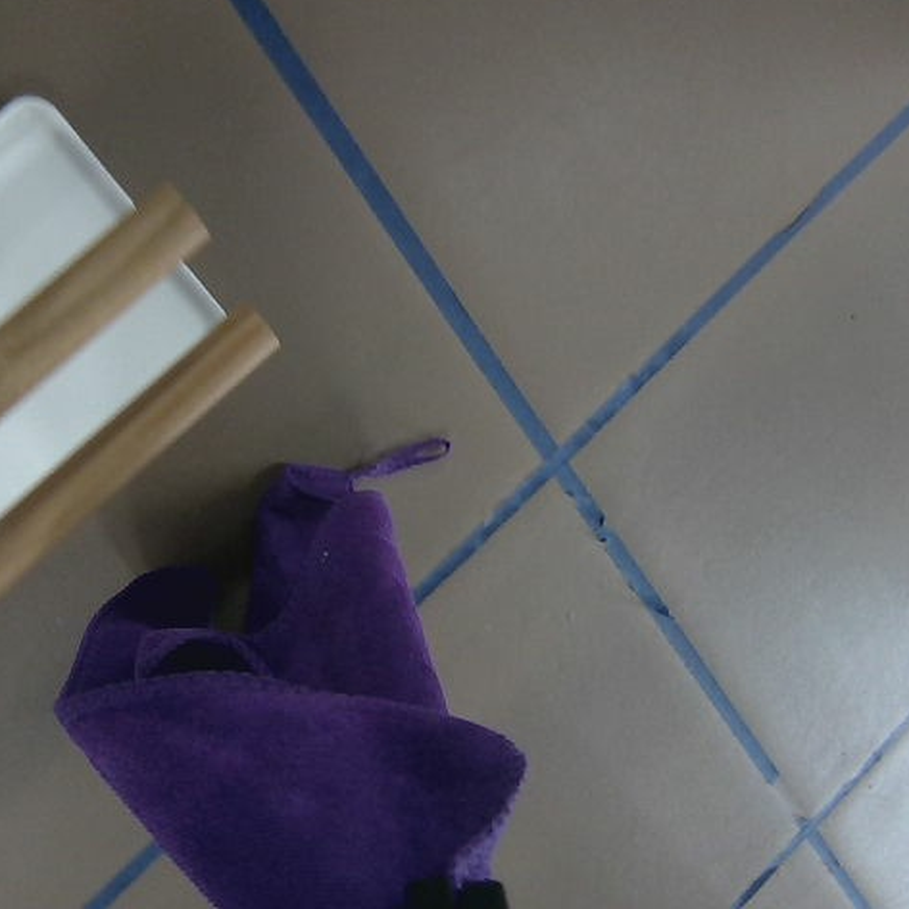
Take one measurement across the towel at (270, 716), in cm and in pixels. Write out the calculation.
Real size: about 9.9 cm
Opposite edges: (89, 760), (437, 677)
Size in pixels = sqrt((437 - 89)^2 + (760 - 677)^2) = 358 px
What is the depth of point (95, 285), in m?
0.200
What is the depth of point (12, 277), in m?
0.312
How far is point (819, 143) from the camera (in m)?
0.445
